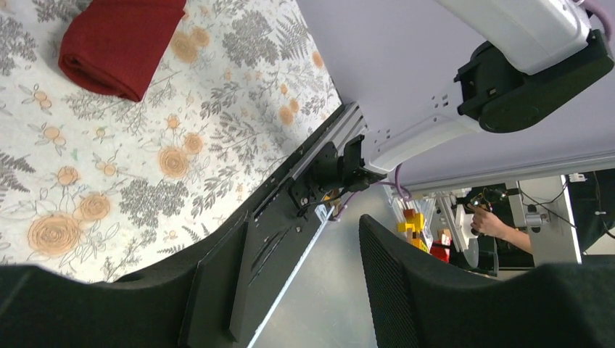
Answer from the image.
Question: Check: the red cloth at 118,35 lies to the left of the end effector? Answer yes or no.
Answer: yes

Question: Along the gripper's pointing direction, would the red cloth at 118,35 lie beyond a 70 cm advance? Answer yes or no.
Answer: no

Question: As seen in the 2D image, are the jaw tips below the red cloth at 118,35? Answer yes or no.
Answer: yes

